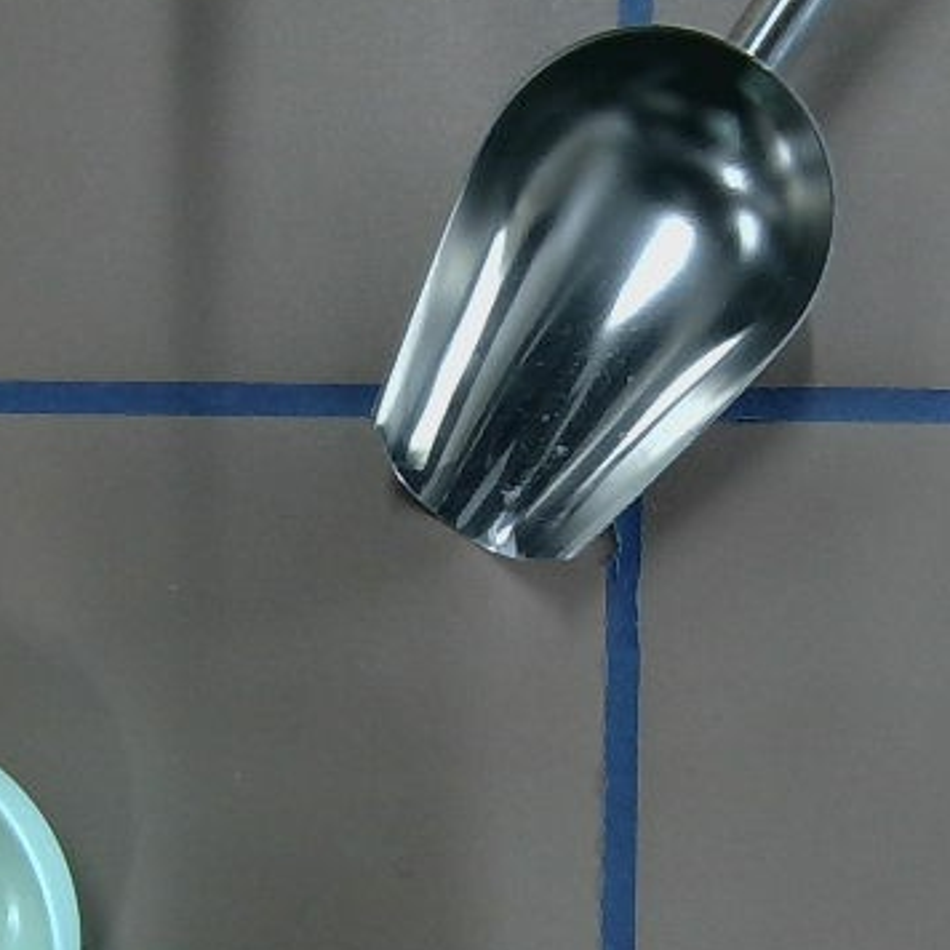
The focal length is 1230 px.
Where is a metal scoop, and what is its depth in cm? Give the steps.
Location: (628, 262)
Edges: (488, 136), (817, 277)
Apparent size = √((817 - 488)² + (277 - 136)²) = 358 px
Actual size ≈ 9.4 cm
Depth = focal length · actual size / apparent size = 1230 · 9.4 / 358 = 32.3 cm
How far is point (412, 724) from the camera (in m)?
0.347
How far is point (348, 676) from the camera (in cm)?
34.8
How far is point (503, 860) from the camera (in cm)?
34.4
